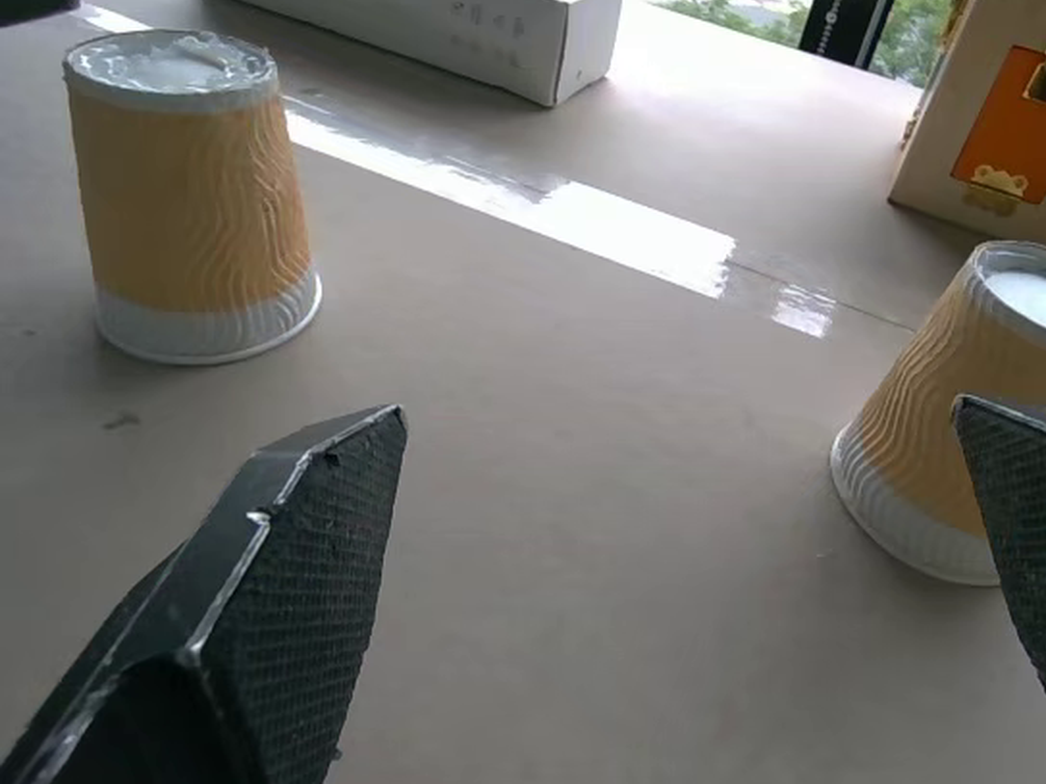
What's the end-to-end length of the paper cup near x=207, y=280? 10.3 centimeters.
